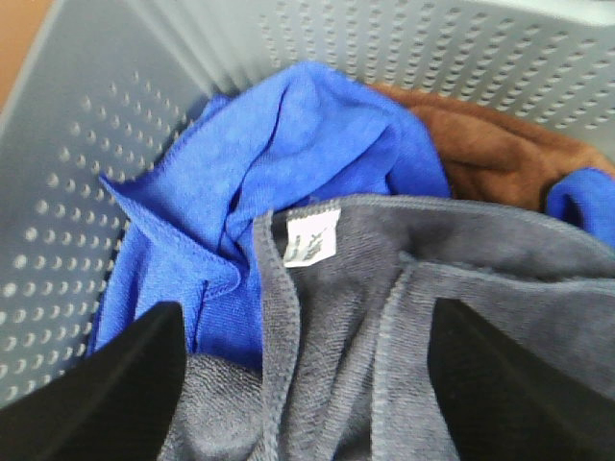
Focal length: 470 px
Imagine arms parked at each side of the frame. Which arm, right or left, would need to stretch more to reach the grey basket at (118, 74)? Right
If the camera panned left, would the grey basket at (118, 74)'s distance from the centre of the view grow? No
